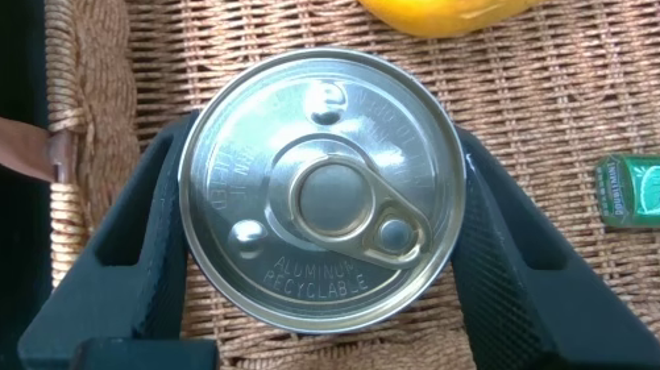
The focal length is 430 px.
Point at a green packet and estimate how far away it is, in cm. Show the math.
Pixel: (651, 191)
Endpoints: (650, 156), (650, 228)
Size in pixels = 228 - 156 = 72 px
Physical size ≈ 3.0 cm
Depth = focal length · physical size / size in pixels = 430 · 3.0 / 72 = 17.9 cm
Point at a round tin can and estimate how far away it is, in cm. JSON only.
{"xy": [322, 208], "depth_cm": 10.0}
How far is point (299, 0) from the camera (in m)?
0.212
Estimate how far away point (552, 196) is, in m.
0.195
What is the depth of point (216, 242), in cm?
10.4
